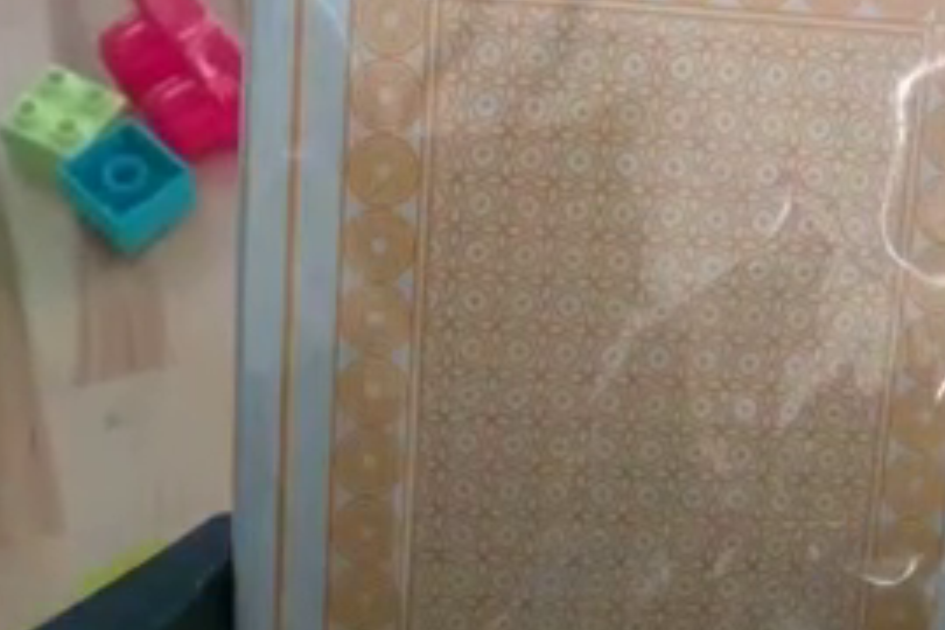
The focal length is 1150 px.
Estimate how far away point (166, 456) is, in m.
0.363
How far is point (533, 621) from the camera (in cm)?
9.3
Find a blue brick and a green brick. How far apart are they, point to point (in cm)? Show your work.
Blue brick: pixel (131, 187), depth ≈ 38.1 cm
Green brick: pixel (68, 106), depth ≈ 39.3 cm
Difference across the image ≈ 4.0 cm
Depth difference = 39.3 − 38.1 = 1.2 cm
Distance = √(difference across the image² + depth difference²) = √(4.0² + 1.2²) = 4.2 cm
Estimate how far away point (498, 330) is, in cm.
8.9
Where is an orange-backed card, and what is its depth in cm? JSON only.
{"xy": [666, 103], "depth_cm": 8.7}
